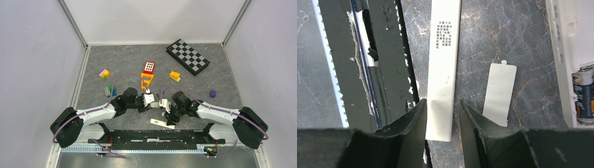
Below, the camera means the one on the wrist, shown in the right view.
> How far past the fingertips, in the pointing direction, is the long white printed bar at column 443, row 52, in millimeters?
42 mm
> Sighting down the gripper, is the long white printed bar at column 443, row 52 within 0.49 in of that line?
no
